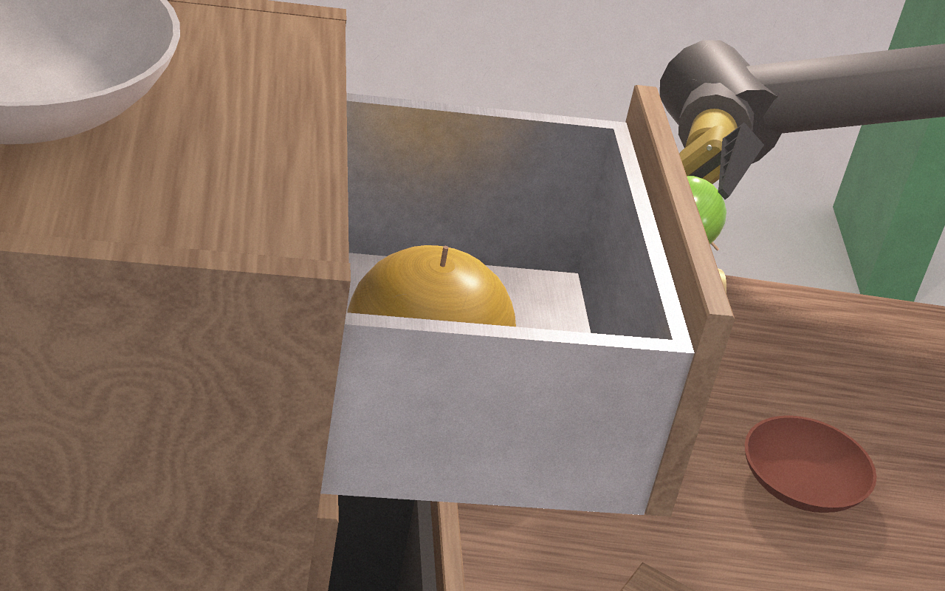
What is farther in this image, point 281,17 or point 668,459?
point 281,17

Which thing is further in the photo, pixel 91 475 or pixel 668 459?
pixel 668 459

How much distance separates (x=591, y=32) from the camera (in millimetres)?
3594

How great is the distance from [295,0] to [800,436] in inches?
90.96

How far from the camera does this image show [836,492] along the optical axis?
54.52 inches

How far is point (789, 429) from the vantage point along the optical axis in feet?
4.67

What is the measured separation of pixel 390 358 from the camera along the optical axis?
2.152 ft

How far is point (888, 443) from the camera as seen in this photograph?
1.46m

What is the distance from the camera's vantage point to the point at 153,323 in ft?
2.00

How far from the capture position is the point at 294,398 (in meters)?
0.64

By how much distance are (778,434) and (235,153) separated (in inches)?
33.94

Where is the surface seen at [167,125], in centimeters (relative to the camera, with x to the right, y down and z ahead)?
(-13.2, -7.4, 67.7)

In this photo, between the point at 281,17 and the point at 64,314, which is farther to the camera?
the point at 281,17

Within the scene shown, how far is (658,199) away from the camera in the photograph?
29.32 inches

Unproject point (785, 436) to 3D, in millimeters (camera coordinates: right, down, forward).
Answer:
(284, 128, 1421)

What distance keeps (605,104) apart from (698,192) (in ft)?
6.78

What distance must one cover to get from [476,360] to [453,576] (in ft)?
0.82

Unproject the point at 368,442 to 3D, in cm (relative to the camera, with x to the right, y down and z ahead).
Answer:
(-4.6, 6.4, 68.3)

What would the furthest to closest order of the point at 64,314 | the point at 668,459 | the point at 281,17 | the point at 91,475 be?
the point at 281,17, the point at 668,459, the point at 91,475, the point at 64,314

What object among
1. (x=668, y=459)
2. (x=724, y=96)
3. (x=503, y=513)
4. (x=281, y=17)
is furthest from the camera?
(x=724, y=96)

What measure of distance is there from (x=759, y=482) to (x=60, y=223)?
0.88 meters

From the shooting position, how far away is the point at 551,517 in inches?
51.44

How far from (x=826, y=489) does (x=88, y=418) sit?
0.89 m
